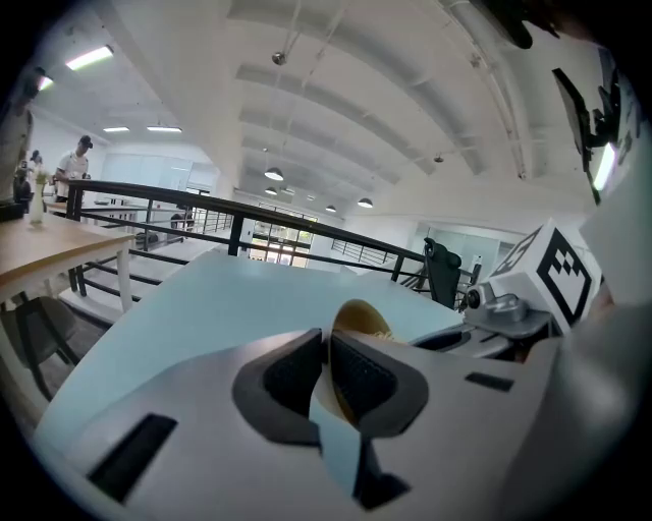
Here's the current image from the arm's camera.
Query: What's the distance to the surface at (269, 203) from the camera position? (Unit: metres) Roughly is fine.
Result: ~6.7 metres
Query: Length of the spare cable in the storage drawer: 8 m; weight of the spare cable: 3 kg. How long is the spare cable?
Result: 8 m
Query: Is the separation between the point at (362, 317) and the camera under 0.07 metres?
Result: no
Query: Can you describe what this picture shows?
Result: A wide-angle view from a gripper holding a tan, rounded object over a pale blue table, with a black railing and a bright white room with hanging lamps behind it.
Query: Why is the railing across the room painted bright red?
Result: It isn't red; it's black.
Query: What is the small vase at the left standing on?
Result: A wooden-topped table
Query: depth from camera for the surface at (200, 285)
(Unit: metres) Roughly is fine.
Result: ~0.3 metres
